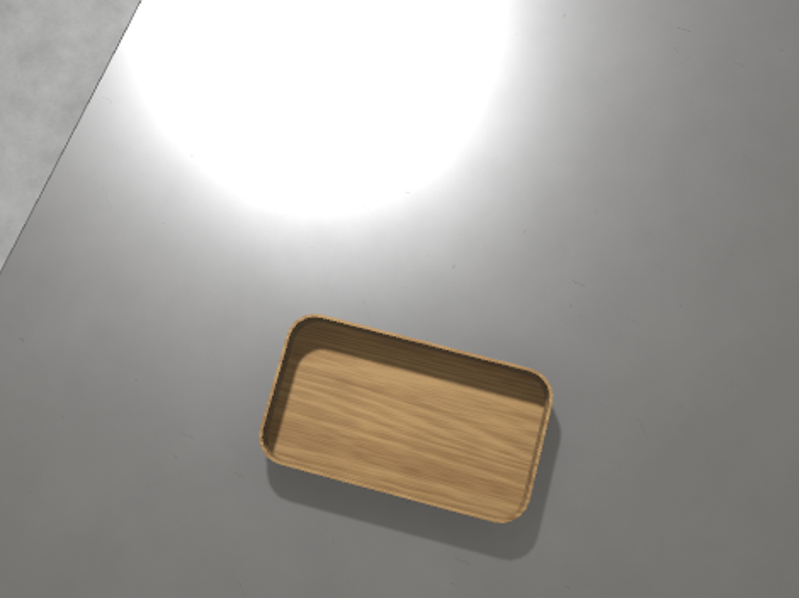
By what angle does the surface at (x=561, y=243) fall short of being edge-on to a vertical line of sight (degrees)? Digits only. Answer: 90
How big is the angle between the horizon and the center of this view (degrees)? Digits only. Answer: 80
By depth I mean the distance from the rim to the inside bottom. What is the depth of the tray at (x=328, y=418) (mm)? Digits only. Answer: 19
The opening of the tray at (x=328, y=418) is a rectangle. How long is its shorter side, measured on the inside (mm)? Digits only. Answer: 80
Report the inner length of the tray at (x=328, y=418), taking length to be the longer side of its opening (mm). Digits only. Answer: 144
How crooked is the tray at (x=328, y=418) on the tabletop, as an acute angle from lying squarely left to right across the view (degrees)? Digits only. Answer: 15
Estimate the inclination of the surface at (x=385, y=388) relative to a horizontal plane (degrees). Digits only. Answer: 0
